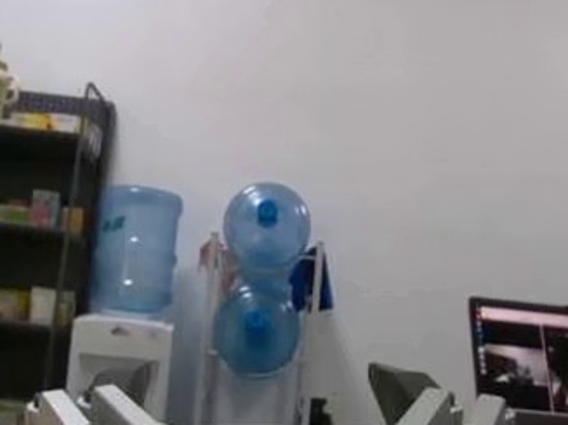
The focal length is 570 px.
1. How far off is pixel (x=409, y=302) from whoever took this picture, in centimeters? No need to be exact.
About 216cm
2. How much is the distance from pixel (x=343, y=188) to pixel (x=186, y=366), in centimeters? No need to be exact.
About 88cm
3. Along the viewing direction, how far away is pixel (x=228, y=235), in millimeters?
About 1788mm
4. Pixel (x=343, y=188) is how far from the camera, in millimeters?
About 2189mm
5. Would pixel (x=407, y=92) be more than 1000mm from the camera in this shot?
Yes
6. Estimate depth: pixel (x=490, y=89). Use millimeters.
About 2295mm
